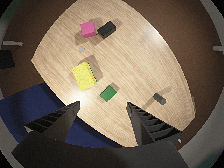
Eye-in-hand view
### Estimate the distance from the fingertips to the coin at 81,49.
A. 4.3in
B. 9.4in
B

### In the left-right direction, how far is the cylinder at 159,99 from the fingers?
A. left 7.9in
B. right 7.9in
B

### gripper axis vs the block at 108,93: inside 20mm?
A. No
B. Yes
A

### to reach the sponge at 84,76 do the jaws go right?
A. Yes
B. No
B

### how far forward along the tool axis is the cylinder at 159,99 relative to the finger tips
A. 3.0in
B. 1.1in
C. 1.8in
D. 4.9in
D

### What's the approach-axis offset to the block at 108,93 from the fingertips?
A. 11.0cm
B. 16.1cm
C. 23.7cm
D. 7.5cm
B

